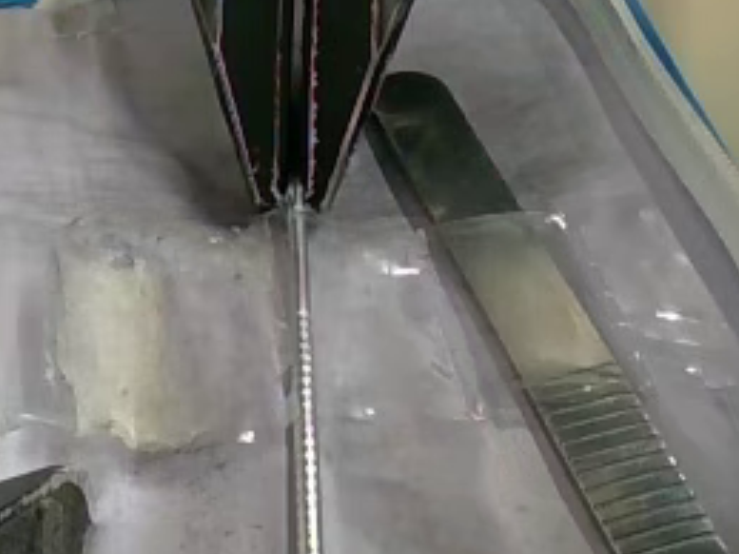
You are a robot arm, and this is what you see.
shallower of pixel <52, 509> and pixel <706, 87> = pixel <52, 509>
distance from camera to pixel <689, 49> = 163 millimetres
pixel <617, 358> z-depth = 114 millimetres
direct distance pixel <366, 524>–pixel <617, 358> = 32 millimetres
